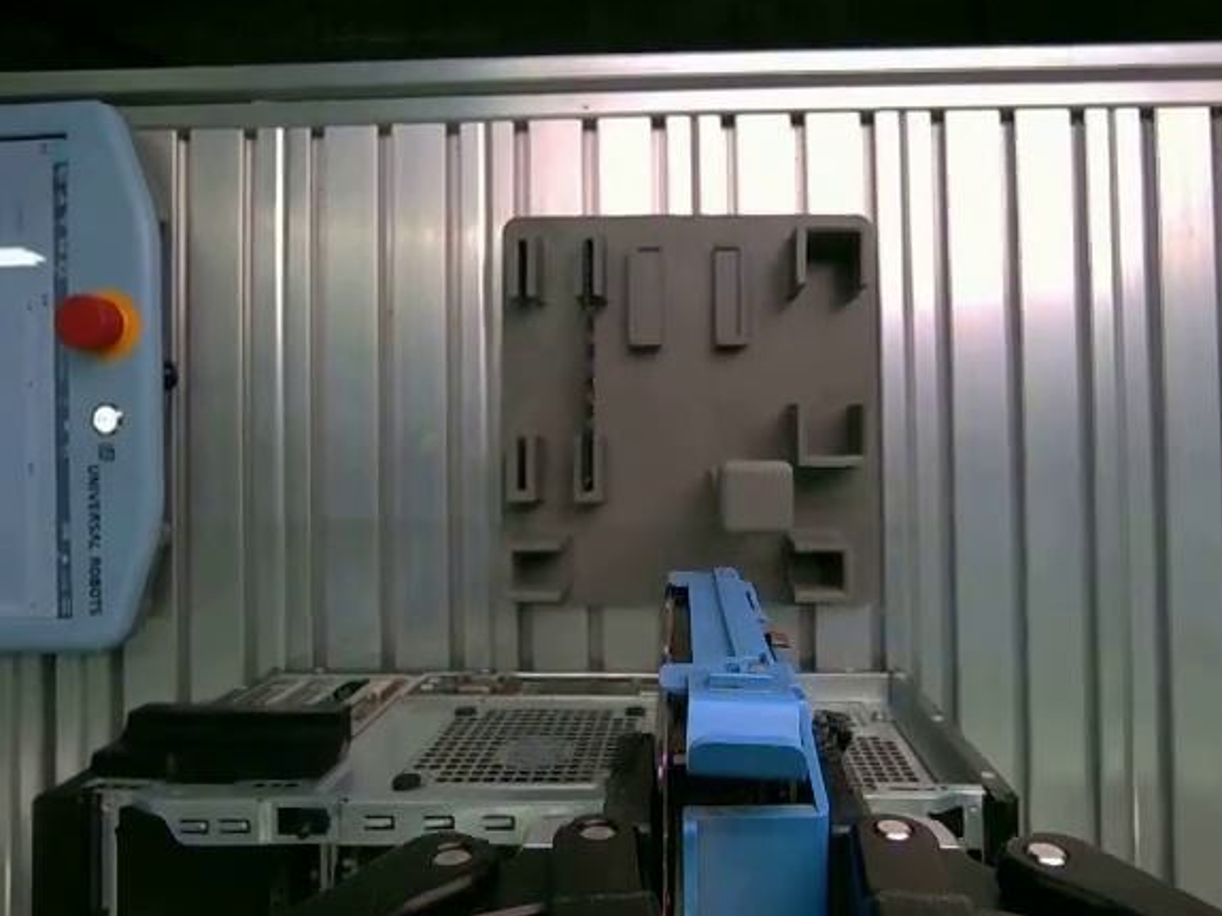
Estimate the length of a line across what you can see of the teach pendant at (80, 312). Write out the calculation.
Physical size ≈ 29.1 cm
Edges: (80, 103), (80, 651)
Apparent size = 651 - 103 = 548 px
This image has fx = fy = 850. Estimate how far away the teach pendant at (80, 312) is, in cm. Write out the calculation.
Depth = focal length · physical size / apparent size = 850 · 29.1 / 548 = 45.1 cm
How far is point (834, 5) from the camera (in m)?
1.291
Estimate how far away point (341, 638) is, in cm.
47.4
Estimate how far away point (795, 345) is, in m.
0.466
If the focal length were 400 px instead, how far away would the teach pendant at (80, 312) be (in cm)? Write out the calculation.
Depth = focal length · physical size / apparent size = 400 · 29.1 / 548 = 21.2 cm
